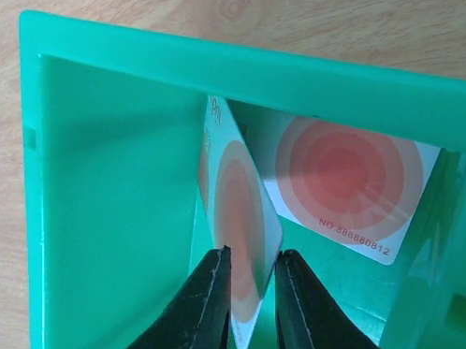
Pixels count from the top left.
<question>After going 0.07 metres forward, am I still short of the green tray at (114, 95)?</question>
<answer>no</answer>
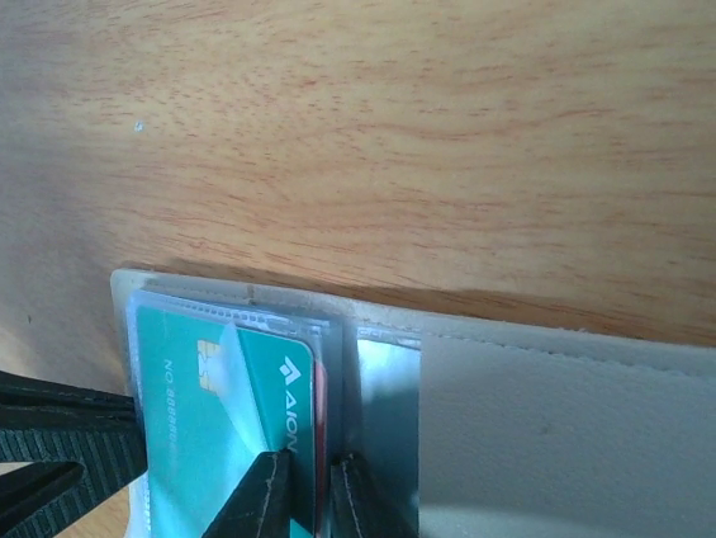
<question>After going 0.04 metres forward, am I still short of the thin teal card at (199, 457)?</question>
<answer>no</answer>
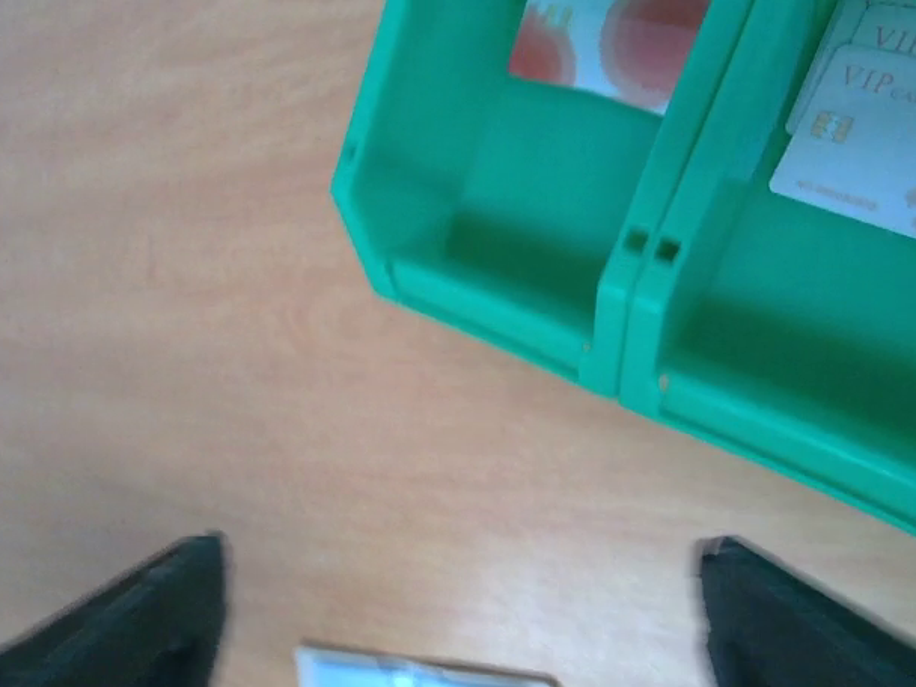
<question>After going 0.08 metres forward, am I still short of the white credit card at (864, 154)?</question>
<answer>yes</answer>
